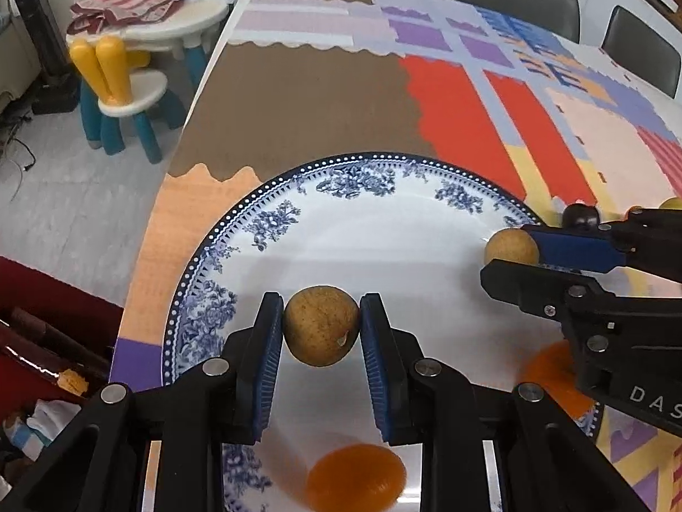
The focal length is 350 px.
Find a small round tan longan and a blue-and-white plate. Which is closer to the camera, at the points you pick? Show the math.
Small round tan longan: pixel (321, 332), depth ≈ 10.5 cm
Blue-and-white plate: pixel (269, 222), depth ≈ 16.3 cm
Compare the depths: 10.5 < 16.3
Closer: small round tan longan
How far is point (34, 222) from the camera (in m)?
0.935
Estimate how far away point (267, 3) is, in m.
0.364
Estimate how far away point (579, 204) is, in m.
0.182
